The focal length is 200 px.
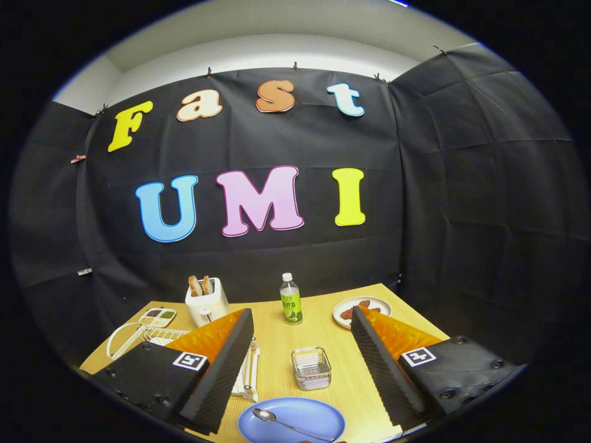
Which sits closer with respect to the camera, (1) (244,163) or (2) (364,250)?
(1) (244,163)

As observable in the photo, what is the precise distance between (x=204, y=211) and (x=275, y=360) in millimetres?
689

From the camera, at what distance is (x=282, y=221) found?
854 millimetres

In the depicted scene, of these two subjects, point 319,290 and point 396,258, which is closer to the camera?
point 319,290

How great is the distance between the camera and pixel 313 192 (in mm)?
876

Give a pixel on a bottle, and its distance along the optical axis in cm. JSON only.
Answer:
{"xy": [290, 300], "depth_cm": 57.3}

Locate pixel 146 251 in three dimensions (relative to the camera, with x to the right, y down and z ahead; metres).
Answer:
(-0.702, 0.150, 0.750)

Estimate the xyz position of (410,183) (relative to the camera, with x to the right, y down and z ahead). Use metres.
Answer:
(0.608, -0.243, 0.935)

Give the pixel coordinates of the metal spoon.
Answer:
(289,423)

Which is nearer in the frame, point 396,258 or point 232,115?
point 232,115

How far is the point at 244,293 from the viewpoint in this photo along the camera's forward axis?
0.84m

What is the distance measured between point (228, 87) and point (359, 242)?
3.720 ft

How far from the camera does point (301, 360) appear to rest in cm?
35.5

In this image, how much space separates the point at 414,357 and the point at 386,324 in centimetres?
4.4

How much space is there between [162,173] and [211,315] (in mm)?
711

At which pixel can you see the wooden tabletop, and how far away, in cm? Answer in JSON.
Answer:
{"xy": [329, 335], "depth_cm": 51.6}

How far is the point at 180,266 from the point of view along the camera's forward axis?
78.3 cm

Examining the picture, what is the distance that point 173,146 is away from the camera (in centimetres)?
74.8

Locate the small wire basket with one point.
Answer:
(311, 368)

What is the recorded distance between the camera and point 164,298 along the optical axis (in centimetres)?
77.6

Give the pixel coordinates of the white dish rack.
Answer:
[150, 337]

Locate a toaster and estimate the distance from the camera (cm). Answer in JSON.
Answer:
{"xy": [205, 302], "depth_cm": 51.6}

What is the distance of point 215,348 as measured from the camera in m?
0.08
